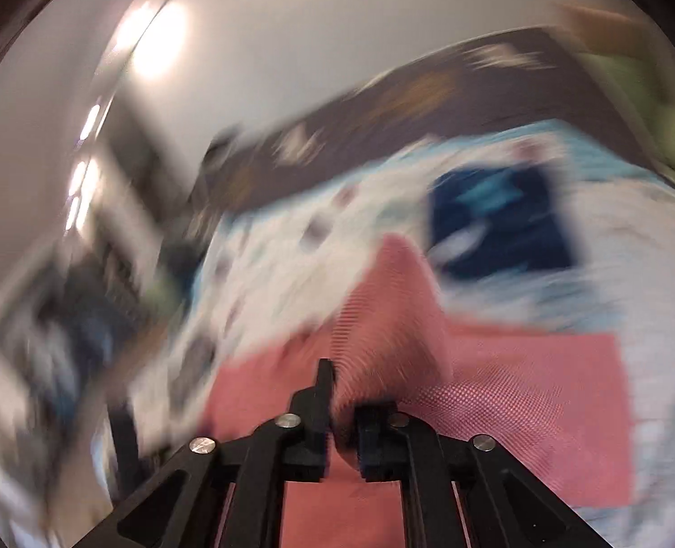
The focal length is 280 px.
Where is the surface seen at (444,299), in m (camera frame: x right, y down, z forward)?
(0.123, 0.028, 0.303)

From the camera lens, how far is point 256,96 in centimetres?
121.3

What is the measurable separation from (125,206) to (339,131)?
2605 mm

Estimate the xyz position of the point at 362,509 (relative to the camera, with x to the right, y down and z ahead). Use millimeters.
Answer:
(17, 169, 147)

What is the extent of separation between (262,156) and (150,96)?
123.1 cm

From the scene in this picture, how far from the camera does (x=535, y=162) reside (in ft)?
1.759

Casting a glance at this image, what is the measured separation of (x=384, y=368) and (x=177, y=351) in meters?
0.982

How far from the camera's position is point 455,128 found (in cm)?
72.3

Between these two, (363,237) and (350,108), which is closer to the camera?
(363,237)

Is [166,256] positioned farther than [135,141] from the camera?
No

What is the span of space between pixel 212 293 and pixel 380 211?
0.791 m

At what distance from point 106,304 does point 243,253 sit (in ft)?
10.092

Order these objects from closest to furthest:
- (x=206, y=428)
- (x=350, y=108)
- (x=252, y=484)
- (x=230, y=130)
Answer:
(x=252, y=484) → (x=206, y=428) → (x=350, y=108) → (x=230, y=130)

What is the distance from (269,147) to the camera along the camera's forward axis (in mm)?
1209

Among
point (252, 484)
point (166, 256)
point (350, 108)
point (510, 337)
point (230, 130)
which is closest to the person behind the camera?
point (252, 484)

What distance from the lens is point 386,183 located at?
2.464 feet

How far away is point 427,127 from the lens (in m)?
0.782

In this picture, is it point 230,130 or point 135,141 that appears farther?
point 135,141

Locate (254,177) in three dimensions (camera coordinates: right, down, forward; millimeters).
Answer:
(-396, -468, 1244)

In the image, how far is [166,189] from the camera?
317.1cm

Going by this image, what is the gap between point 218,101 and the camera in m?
1.282

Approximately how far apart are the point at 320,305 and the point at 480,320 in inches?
9.75

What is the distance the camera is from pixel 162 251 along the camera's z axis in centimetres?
119.1
